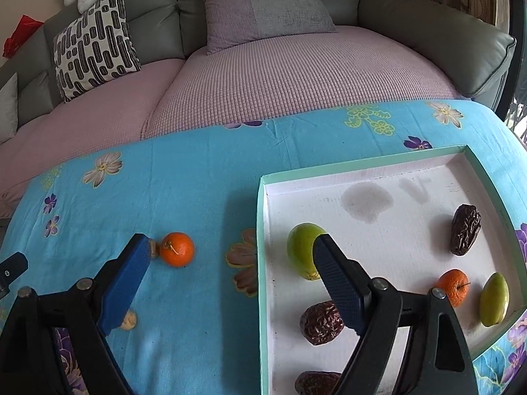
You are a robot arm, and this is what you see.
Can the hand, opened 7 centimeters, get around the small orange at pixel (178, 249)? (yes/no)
yes

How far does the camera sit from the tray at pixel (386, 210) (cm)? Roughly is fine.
around 20 centimeters

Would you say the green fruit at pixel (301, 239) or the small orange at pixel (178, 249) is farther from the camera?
the small orange

